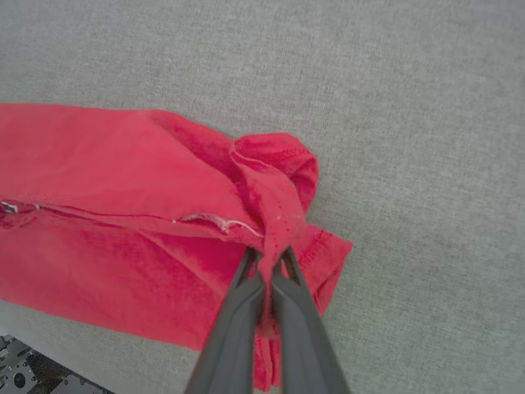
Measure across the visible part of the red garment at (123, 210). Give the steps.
True size ≈ 14.3 cm
Opposite edges: (102, 326), (142, 110)
Apparent size = √((142 − 102)² + (326 − 110)²) = 220 px
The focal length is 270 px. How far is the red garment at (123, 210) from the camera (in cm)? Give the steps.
Depth = focal length × true size ÷ apparent size = 270 × 14.3 ÷ 220 = 17.6 cm
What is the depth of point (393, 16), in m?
0.171
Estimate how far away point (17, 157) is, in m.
0.178
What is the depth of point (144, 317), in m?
0.169
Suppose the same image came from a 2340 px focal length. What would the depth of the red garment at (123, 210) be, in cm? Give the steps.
Depth = focal length × true size ÷ apparent size = 2340 × 14.3 ÷ 220 = 152.1 cm
